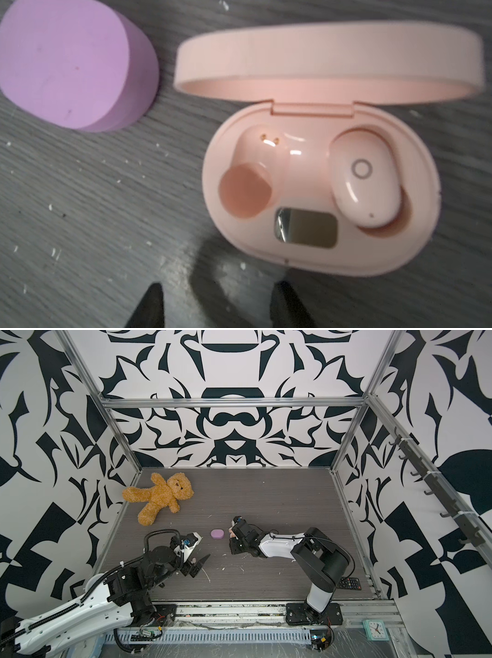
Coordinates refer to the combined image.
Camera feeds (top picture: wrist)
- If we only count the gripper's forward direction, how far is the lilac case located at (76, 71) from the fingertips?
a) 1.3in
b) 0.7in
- a
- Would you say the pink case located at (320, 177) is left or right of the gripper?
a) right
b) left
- a
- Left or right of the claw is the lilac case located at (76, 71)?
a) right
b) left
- b
